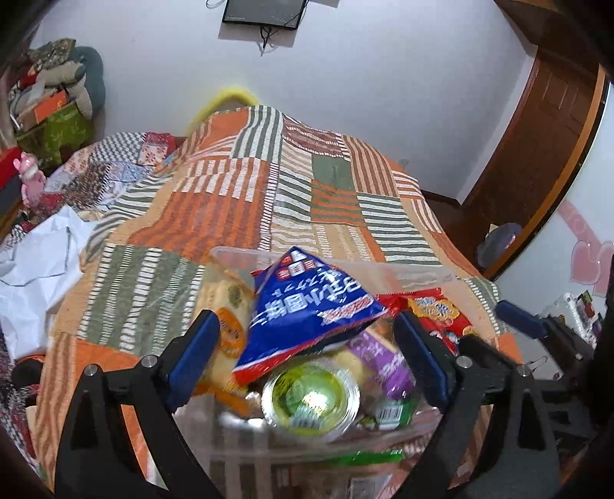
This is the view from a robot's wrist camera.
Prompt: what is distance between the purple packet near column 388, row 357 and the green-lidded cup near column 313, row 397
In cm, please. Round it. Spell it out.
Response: six centimetres

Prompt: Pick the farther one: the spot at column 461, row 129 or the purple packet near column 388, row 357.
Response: the spot at column 461, row 129

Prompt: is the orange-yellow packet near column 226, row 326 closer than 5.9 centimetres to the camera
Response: no

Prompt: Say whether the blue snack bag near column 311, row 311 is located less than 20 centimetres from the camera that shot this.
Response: yes

